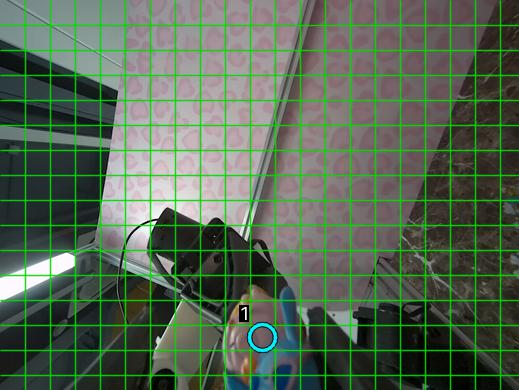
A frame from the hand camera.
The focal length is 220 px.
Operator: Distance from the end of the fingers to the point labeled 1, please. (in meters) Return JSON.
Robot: {"answer_m": 0.020}
